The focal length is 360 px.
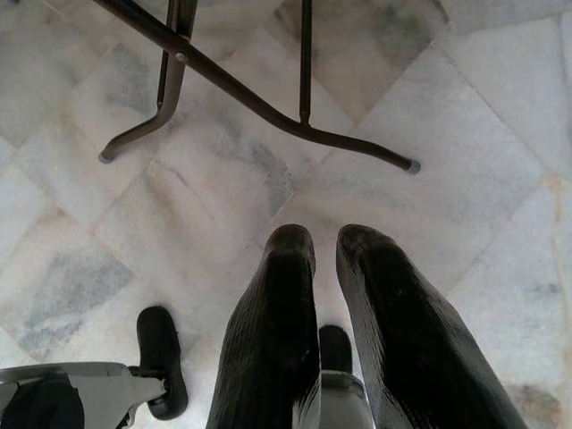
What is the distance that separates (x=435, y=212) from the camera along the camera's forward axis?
670 mm

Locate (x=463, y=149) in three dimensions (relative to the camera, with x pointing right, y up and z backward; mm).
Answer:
(337, 120, -687)

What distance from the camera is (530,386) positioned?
0.608 m

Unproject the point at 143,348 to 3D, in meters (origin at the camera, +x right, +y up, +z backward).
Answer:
(-0.251, -0.238, -0.633)

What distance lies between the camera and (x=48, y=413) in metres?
0.321

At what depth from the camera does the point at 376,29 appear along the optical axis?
0.756 m

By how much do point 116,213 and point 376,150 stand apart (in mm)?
523

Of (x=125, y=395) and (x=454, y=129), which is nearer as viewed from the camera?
(x=125, y=395)

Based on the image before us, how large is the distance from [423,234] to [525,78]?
376 mm

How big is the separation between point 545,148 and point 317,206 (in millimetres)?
439

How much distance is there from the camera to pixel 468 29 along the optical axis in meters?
0.737

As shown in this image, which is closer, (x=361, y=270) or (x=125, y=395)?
(x=361, y=270)

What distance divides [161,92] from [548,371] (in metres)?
0.759

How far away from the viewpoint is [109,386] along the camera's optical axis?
0.423 metres

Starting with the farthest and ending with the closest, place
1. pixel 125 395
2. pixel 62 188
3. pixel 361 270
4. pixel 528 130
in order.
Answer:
1. pixel 62 188
2. pixel 528 130
3. pixel 125 395
4. pixel 361 270

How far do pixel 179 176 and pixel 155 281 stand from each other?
0.213m

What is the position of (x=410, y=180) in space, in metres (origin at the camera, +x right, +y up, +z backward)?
(0.235, 0.060, -0.684)

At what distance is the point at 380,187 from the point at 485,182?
195mm

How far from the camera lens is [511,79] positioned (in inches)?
27.82

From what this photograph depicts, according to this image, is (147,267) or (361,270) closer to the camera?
(361,270)

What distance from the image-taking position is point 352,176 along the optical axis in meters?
0.694

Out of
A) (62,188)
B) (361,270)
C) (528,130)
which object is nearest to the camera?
(361,270)

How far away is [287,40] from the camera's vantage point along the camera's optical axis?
77.5cm
